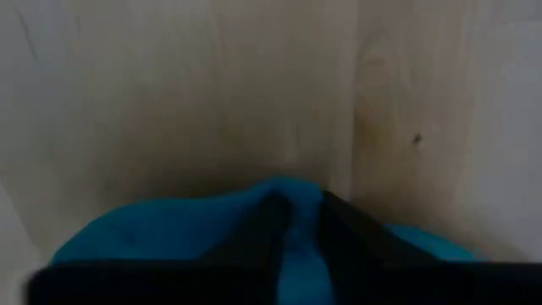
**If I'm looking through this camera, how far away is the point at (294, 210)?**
9.2 cm.

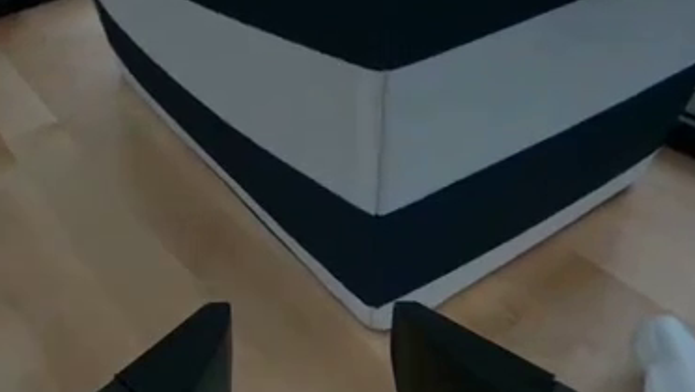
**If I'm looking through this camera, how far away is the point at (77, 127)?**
43.0 cm.

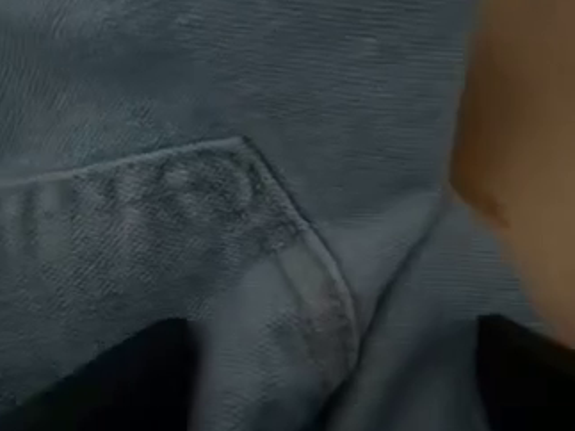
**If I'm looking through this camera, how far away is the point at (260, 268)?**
10.5 cm.

